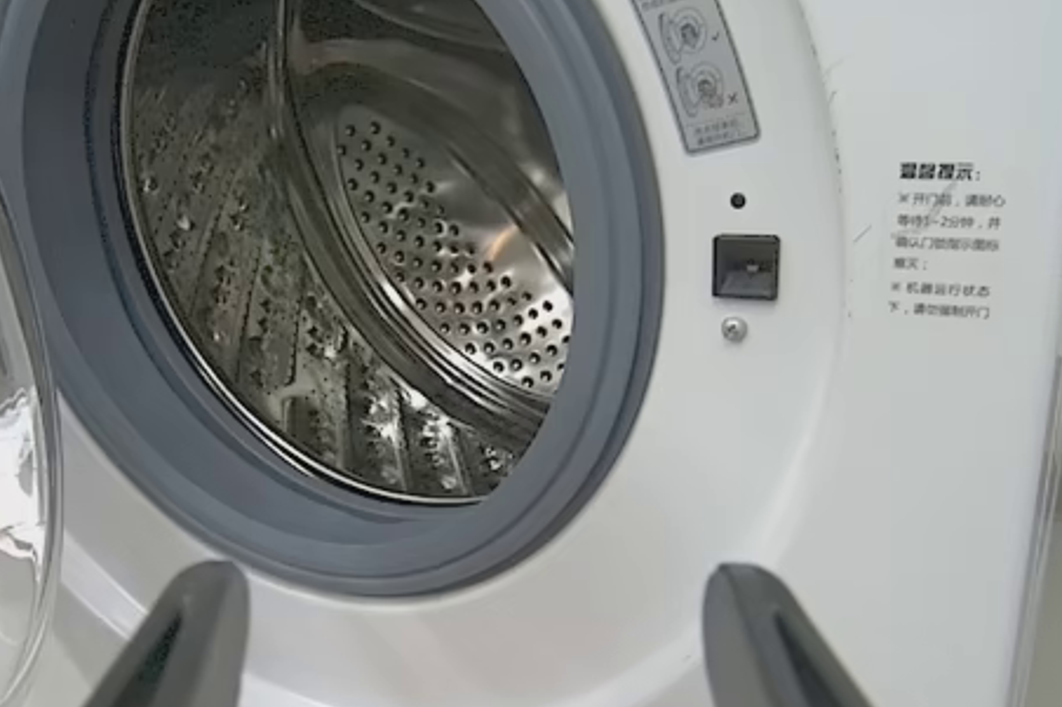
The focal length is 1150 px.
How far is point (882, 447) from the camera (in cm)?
37.3
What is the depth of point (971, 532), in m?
0.371
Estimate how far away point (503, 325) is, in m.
0.848
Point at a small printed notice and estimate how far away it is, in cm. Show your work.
Position in the image: (945, 203)
Opposite edges: (940, 321), (948, 161)
Span in the image = √((948 − 940)² + (321 − 161)²) = 160 px
Physical span ≈ 4.6 cm
Depth = focal length × physical span / span in the image = 1150 × 4.6 / 160 = 33.1 cm
